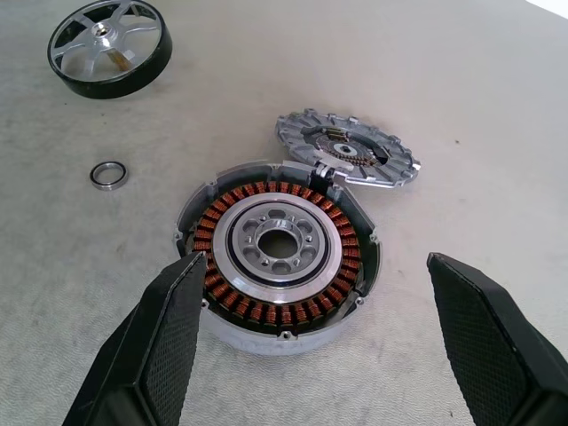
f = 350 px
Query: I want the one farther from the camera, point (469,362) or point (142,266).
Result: point (142,266)
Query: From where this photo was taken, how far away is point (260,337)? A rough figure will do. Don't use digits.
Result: one hundred twenty-six millimetres
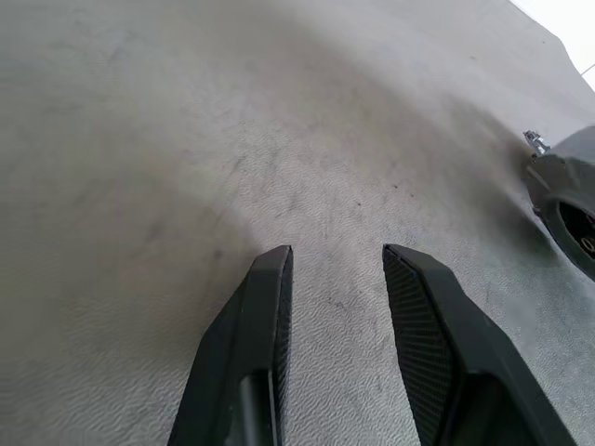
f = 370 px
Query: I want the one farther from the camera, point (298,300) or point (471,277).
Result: point (471,277)
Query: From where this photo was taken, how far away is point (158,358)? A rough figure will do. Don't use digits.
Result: eighty-two millimetres
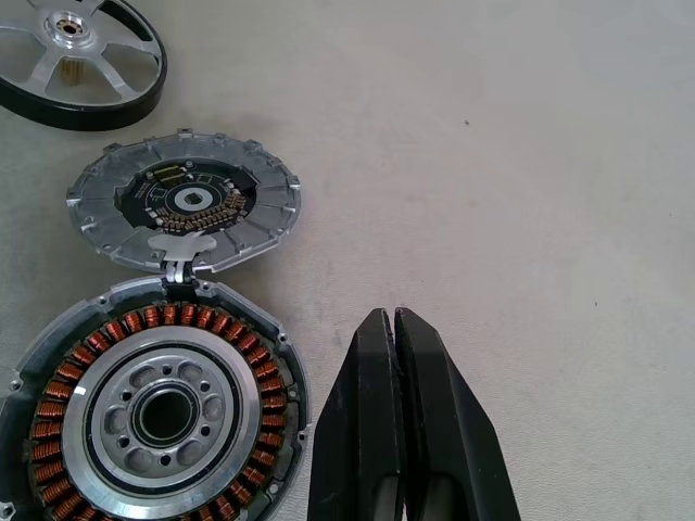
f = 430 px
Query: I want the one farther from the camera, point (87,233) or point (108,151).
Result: point (108,151)
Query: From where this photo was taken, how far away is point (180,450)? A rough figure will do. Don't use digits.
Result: one hundred thirty-three millimetres
